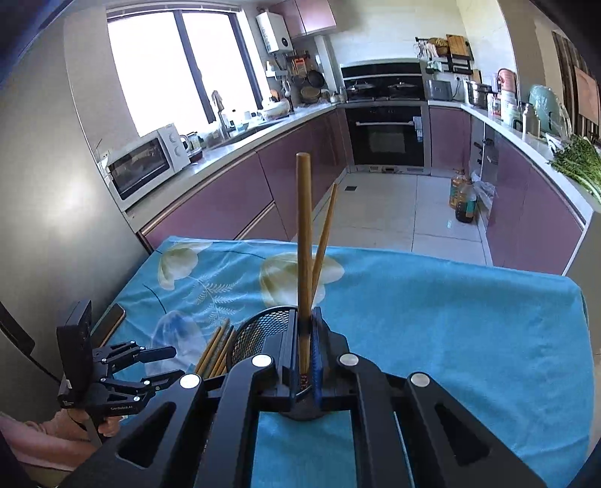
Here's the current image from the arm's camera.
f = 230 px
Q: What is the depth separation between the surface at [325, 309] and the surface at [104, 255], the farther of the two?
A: Depth difference is 14.8 cm.
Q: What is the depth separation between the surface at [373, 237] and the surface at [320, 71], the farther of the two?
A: Depth difference is 53.4 cm.
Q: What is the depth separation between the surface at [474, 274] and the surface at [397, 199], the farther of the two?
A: Depth difference is 153.9 cm.
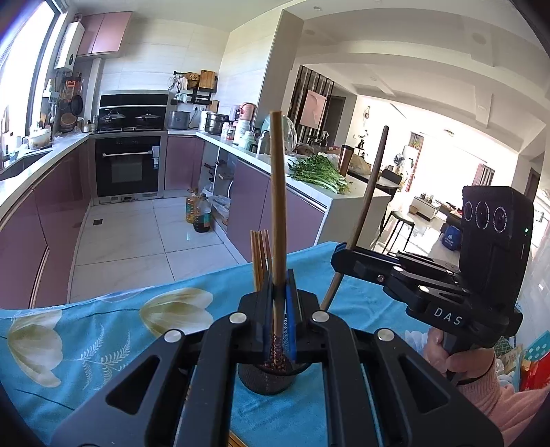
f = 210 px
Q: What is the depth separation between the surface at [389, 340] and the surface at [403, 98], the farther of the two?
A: Depth difference is 311.5 cm.
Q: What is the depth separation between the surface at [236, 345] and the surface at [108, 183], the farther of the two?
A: Depth difference is 162.1 cm.
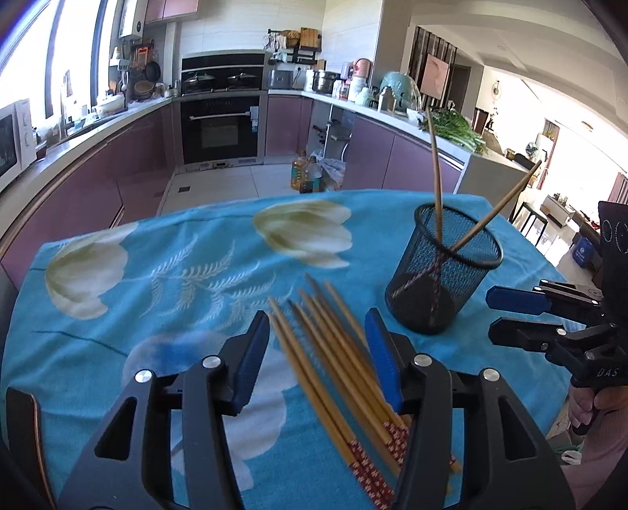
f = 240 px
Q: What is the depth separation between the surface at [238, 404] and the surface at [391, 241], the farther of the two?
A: Depth difference is 24.8 cm.
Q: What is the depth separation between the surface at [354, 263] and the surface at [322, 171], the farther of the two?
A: Depth difference is 149.6 cm.
